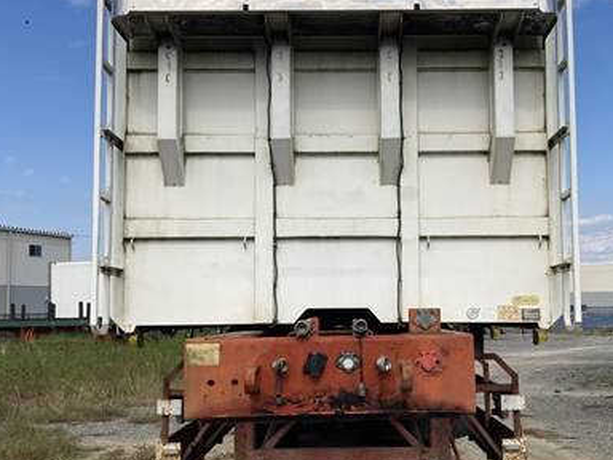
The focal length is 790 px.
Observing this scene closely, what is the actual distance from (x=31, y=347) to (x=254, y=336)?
16402 mm

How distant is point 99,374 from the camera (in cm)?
1421

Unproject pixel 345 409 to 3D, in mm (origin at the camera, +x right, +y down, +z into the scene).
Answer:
(222, 1015, 4433)

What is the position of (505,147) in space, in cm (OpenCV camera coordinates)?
(128, -53, 501)

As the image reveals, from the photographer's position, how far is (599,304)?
74.7 meters

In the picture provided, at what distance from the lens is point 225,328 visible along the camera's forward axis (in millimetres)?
5377

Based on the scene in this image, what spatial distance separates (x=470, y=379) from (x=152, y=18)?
2922 millimetres

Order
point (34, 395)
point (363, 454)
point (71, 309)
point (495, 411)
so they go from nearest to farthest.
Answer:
point (363, 454), point (495, 411), point (34, 395), point (71, 309)

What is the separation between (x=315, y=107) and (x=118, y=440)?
5690 mm

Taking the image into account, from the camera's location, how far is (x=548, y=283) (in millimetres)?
5032

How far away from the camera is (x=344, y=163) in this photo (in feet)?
16.9

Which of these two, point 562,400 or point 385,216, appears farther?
point 562,400

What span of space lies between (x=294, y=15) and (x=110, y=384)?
978cm

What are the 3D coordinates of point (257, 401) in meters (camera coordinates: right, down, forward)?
(-0.27, 0.97, 4.45)

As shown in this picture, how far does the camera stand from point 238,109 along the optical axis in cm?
521

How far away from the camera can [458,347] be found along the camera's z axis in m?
4.42

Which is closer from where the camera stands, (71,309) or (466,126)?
(466,126)

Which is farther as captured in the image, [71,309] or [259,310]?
[71,309]

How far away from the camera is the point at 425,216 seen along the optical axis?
509cm

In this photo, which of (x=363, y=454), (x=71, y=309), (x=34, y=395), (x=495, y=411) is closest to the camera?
(x=363, y=454)

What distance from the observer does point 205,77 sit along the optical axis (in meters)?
5.24

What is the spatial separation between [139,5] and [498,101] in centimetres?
231

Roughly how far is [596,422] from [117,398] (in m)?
7.17
